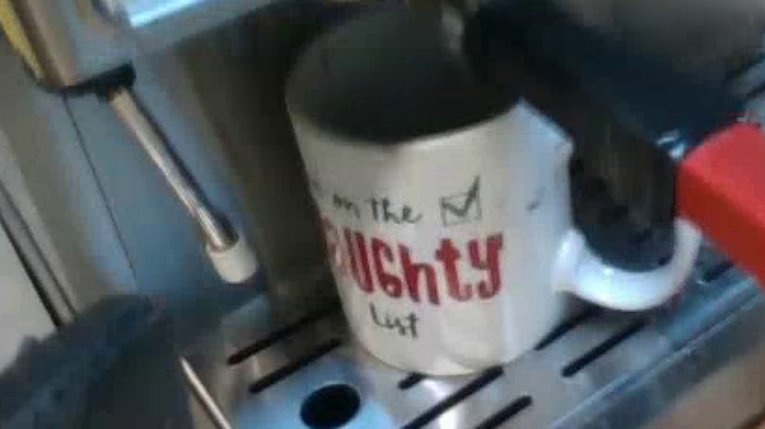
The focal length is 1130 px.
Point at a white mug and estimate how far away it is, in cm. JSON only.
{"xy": [439, 178], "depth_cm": 31.6}
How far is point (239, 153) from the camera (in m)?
0.364
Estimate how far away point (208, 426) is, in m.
0.359
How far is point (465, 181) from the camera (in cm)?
31.8
